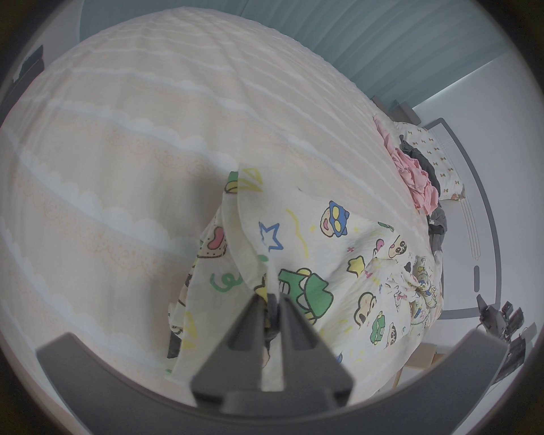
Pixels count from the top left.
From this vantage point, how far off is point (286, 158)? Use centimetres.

About 15.1 centimetres

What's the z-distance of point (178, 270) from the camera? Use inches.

About 3.2 inches

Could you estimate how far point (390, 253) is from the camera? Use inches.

About 8.1 inches

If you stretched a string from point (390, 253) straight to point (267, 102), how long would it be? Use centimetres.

About 30.3 centimetres

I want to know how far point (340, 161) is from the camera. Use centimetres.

About 20.4 centimetres

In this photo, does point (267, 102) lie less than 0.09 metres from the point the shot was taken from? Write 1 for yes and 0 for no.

0

